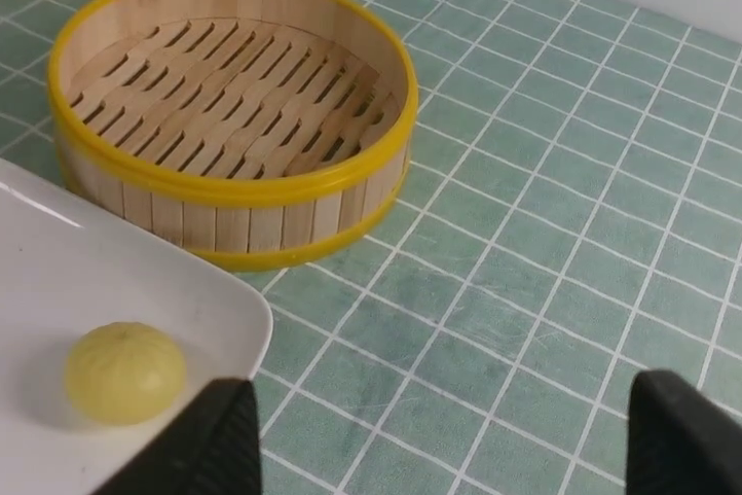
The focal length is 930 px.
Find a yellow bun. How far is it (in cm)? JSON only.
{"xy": [125, 372], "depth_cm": 43.9}
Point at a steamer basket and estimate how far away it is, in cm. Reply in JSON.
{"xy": [231, 80], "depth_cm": 63.5}
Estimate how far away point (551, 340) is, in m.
0.546
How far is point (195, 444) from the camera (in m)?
0.096
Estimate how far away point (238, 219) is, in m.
0.521
